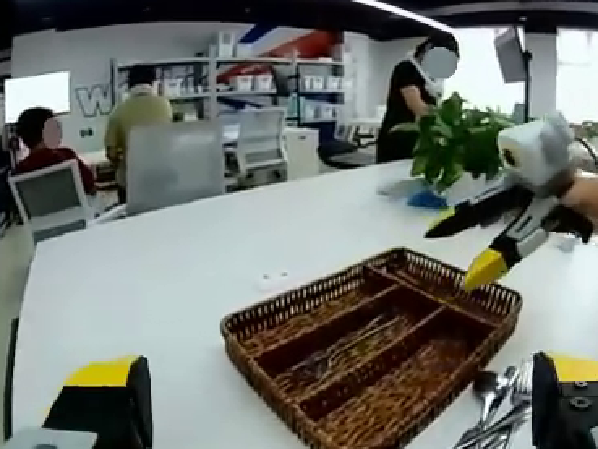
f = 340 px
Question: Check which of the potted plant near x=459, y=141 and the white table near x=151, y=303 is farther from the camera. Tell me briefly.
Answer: The potted plant, by depth.

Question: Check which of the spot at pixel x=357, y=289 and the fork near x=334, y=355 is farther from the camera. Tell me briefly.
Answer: The spot at pixel x=357, y=289, by depth.

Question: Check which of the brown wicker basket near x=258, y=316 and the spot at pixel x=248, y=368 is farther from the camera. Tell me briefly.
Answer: The brown wicker basket near x=258, y=316, by depth.

